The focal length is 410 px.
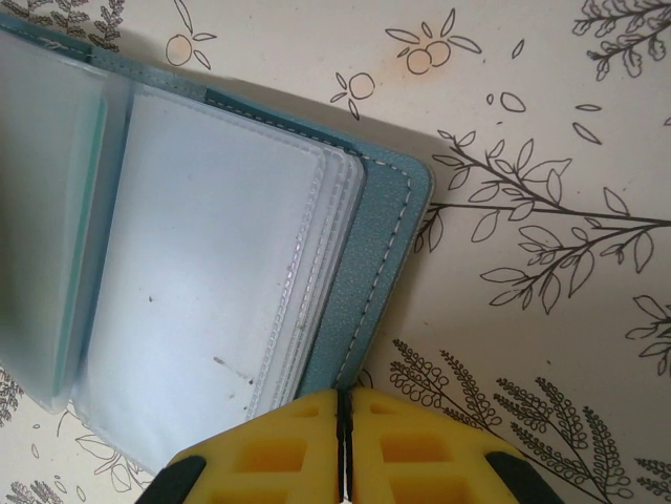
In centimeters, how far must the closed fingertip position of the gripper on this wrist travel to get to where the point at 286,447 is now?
2.4

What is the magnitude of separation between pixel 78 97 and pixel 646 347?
0.133 metres

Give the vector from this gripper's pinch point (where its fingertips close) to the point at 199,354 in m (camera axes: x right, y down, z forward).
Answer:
(-0.035, -0.011, 0.006)

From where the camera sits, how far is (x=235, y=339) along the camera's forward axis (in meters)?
0.094

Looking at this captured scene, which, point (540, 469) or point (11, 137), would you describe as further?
point (11, 137)

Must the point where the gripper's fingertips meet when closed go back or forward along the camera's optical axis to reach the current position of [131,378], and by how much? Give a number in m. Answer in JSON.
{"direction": "forward", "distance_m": 0.017}

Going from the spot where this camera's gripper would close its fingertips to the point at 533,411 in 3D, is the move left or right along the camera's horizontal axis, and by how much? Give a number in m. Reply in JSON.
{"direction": "right", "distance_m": 0.037}

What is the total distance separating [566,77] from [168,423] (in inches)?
4.76

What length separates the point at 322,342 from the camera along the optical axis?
0.087m

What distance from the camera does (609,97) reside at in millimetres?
71

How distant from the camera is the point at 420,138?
3.30 inches

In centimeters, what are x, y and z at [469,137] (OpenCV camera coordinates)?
(2.6, -2.3, 8.0)

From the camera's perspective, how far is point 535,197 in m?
0.077

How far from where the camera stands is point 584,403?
3.01 inches

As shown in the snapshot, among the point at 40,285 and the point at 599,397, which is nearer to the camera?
the point at 599,397

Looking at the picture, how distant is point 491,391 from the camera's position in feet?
0.272

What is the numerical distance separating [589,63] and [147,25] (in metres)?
0.106

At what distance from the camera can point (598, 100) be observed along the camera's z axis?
72mm

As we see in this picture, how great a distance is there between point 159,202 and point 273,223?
3.2 centimetres

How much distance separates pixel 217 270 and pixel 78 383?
0.223 feet

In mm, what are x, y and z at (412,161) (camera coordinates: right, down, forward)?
(14, -18, 79)

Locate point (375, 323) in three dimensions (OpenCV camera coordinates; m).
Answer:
(0.008, 0.015, 0.087)

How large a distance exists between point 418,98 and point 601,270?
0.048 m

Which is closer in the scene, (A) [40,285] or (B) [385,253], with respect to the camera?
(B) [385,253]

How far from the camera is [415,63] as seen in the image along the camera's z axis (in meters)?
0.083
